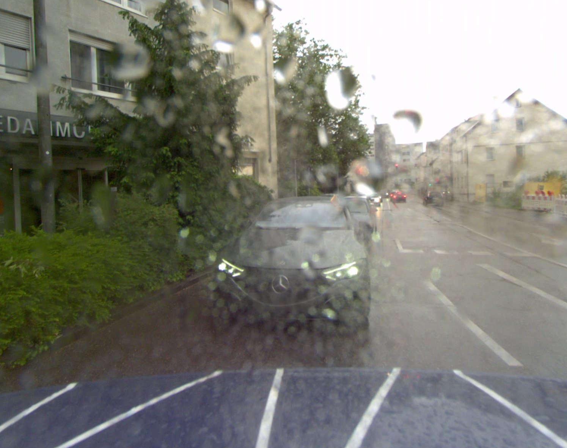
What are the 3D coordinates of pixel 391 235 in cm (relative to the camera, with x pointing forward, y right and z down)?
(1339, 416, 42)

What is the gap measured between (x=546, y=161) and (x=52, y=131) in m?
42.3

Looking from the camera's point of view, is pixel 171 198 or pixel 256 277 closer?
pixel 256 277

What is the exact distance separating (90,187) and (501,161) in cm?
3815

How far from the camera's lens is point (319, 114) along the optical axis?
29402 mm

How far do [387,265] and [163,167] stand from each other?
17.5ft

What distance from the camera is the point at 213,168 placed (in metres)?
7.23

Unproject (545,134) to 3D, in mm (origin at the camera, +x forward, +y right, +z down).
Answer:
(34683, 26692, -9180)

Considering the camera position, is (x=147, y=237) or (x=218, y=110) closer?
(x=147, y=237)

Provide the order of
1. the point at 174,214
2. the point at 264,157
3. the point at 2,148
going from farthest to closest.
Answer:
the point at 264,157 → the point at 2,148 → the point at 174,214

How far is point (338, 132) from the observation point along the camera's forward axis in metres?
27.6

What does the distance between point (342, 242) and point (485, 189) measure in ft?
109

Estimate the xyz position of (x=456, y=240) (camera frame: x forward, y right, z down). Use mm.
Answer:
(12014, 5955, 535)

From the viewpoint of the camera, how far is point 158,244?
5577 millimetres

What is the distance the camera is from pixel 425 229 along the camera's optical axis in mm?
15411

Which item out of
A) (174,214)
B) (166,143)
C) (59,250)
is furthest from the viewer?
(166,143)

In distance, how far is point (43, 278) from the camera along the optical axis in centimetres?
382

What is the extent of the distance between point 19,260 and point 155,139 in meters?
3.70

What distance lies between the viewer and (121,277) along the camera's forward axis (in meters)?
4.31

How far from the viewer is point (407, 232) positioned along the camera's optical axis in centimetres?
1445

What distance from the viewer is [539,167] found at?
35274 mm

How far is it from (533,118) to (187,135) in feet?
131
